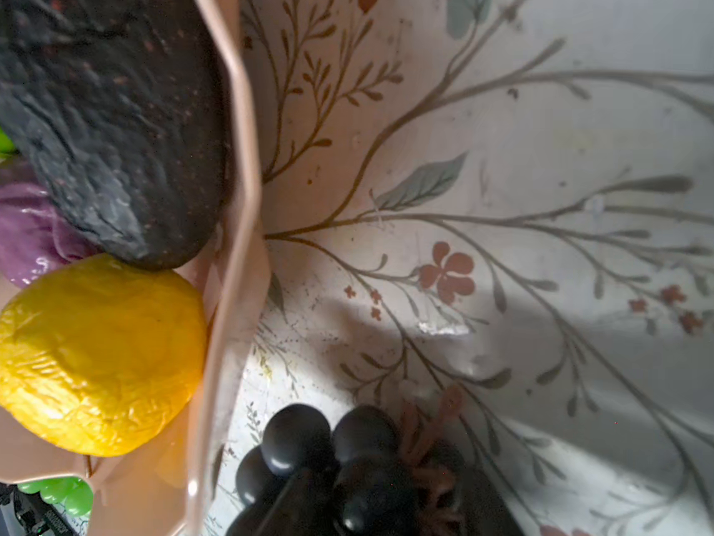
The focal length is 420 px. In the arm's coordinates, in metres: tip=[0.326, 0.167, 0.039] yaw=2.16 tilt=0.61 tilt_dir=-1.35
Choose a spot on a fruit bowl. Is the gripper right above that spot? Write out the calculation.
Fruit bowl: at (152, 486)
Where the gripper would land: (454, 424)
Error right in the image: about -0.076 m
Error up in the image: about -0.022 m
Image right, in the arm's axes = (cos(yaw), sin(yaw)) = (cos(2.16), sin(2.16)) = (-0.556, 0.831)
Image up, in the arm's axes = (-sin(yaw), cos(yaw)) = (-0.831, -0.556)
Move = error right * image right + error up * image up = -0.076 * (-0.556, 0.831) + (-0.022) * (-0.831, -0.556) = (0.061, -0.051) m
New position = tip + move = (0.326, 0.167) + (0.061, -0.051) = (0.387, 0.116) m
Distance to move = sqrt(0.061^2 + (-0.051)^2) = 0.080 m
Lined up (within 0.02 m)? 0.080 >= 0.02, so no
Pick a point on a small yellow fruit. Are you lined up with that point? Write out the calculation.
Small yellow fruit: at (98, 338)
Where the gripper would land: (454, 424)
Error right in the image: about -0.074 m
Error up in the image: about 0.026 m
Image right, in the arm's axes = (cos(yaw), sin(yaw)) = (cos(2.16), sin(2.16)) = (-0.556, 0.831)
Image up, in the arm's axes = (-sin(yaw), cos(yaw)) = (-0.831, -0.556)
Move = error right * image right + error up * image up = -0.074 * (-0.556, 0.831) + 0.026 * (-0.831, -0.556) = (0.020, -0.076) m
New position = tip + move = (0.326, 0.167) + (0.020, -0.076) = (0.346, 0.091) m
Distance to move = sqrt(0.020^2 + (-0.076)^2) = 0.079 m
Lined up (within 0.02 m)? 0.079 >= 0.02, so no
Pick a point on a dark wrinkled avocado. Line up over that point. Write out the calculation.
Dark wrinkled avocado: at (60, 7)
Where the gripper would land: (454, 424)
Error right in the image: about -0.069 m
Error up in the image: about 0.097 m
Image right, in the arm's axes = (cos(yaw), sin(yaw)) = (cos(2.16), sin(2.16)) = (-0.556, 0.831)
Image up, in the arm's axes = (-sin(yaw), cos(yaw)) = (-0.831, -0.556)
Move = error right * image right + error up * image up = -0.069 * (-0.556, 0.831) + 0.097 * (-0.831, -0.556) = (-0.042, -0.111) m
New position = tip + move = (0.326, 0.167) + (-0.042, -0.111) = (0.284, 0.056) m
Distance to move = sqrt((-0.042)^2 + (-0.111)^2) = 0.119 m
Already lined up (within 0.02 m)? 0.119 >= 0.02, so no
